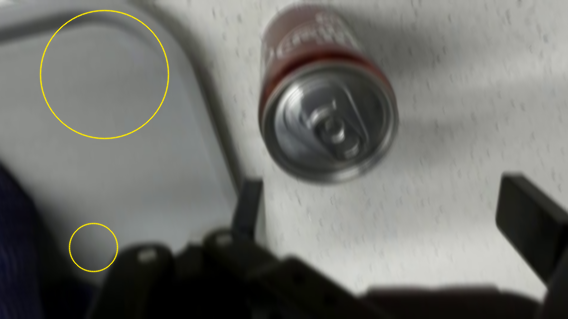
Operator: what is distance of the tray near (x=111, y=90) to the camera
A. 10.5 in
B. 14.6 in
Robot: A.
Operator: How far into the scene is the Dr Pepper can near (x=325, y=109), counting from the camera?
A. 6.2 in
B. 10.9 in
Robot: A.
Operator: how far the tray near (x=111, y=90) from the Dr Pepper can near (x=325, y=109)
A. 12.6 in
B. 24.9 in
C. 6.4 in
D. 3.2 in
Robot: C.
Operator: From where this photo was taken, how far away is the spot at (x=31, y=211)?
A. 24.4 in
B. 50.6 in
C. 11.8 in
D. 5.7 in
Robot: C.
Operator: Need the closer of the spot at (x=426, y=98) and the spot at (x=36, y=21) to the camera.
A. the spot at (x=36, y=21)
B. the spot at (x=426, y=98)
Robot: A.
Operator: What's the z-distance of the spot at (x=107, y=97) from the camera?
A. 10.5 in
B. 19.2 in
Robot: A.
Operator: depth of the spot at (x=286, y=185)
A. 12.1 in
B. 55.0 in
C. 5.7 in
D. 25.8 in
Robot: A.
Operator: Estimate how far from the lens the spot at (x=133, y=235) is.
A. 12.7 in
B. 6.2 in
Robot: A.
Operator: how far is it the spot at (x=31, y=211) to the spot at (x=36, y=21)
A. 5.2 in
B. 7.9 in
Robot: A.
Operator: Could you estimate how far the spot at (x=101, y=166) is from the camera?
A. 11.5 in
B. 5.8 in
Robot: A.
